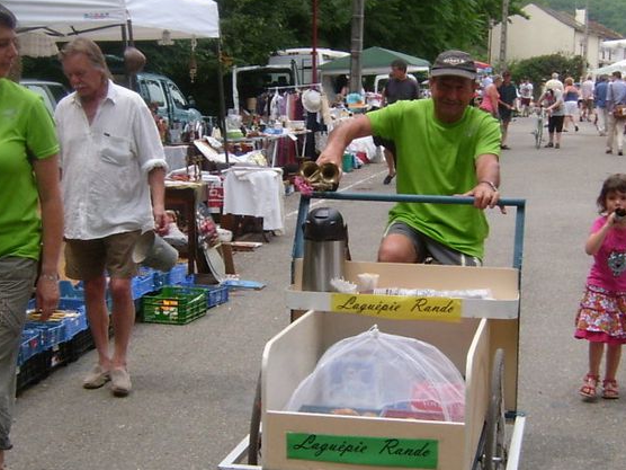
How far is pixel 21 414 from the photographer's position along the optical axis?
248 inches

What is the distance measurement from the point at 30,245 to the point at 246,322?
425 cm

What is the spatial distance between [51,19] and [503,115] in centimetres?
2253

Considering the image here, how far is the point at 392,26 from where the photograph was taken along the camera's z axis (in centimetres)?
3889

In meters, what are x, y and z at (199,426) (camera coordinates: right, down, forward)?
(-0.60, 1.01, 6.07)

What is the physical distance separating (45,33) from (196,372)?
641 cm

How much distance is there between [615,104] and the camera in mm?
27624

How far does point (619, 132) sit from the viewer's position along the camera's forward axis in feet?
88.8

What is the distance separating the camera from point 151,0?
31.2 ft

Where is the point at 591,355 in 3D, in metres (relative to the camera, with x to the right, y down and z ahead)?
(1.60, 0.69, 6.57)

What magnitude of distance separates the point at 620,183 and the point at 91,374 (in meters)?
3.27

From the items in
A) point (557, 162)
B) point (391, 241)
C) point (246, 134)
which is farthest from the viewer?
point (557, 162)

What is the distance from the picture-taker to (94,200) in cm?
648

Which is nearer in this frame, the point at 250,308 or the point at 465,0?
the point at 250,308

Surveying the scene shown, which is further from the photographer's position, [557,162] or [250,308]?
[557,162]

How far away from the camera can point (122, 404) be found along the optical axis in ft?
21.4

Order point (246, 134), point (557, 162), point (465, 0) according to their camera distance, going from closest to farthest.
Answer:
1. point (246, 134)
2. point (557, 162)
3. point (465, 0)

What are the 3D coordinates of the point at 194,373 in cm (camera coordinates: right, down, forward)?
(-74, 87, 717)

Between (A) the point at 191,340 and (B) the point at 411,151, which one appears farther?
(A) the point at 191,340

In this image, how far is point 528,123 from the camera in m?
49.9

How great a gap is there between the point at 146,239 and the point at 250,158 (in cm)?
698

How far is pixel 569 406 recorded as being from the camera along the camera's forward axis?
650 centimetres

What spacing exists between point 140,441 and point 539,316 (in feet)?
13.5
